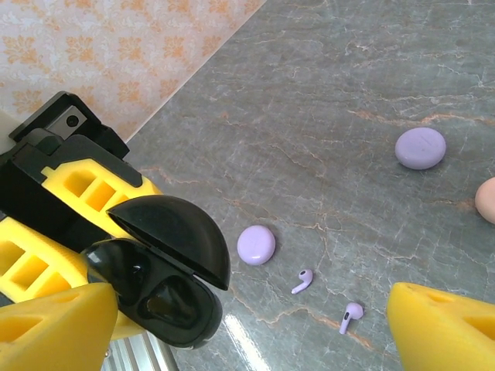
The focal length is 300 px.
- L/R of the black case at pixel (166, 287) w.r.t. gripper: left
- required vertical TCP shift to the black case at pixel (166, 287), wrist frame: 0.1 in up
